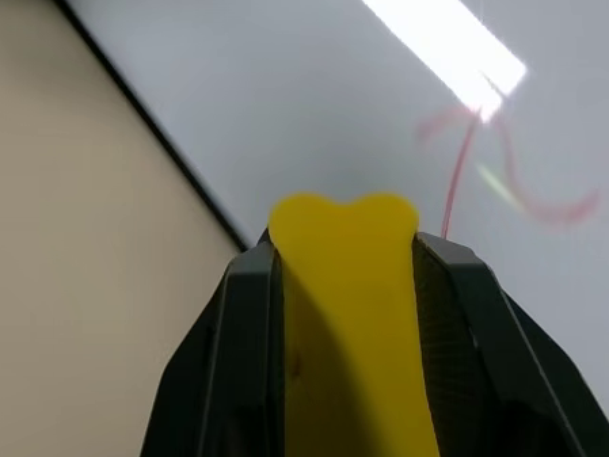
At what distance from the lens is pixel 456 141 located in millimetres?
168

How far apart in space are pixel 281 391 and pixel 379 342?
0.02m

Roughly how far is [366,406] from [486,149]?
0.341 ft

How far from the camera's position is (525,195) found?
16.2 cm

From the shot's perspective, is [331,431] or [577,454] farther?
[331,431]

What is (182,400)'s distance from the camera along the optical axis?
6.3cm

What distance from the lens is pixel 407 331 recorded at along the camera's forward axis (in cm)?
9.2

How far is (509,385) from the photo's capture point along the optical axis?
6.3cm

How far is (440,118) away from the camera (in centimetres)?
16.9

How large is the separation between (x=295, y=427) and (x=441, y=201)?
10.3 cm

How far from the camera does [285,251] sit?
9.6 centimetres

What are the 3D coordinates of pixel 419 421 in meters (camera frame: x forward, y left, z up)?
(0.087, -0.018, -0.031)

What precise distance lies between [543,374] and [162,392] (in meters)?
0.05

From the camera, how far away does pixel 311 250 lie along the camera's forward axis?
3.80 inches

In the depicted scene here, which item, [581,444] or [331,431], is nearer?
[581,444]

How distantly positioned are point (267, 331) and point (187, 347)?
1.1cm

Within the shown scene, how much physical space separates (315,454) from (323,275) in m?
0.03

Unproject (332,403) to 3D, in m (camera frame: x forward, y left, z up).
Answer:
(0.088, -0.005, -0.028)

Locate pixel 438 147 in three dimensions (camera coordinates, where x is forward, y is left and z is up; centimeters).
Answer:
(17.0, -4.3, 2.6)

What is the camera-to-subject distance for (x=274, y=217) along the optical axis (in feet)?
0.33
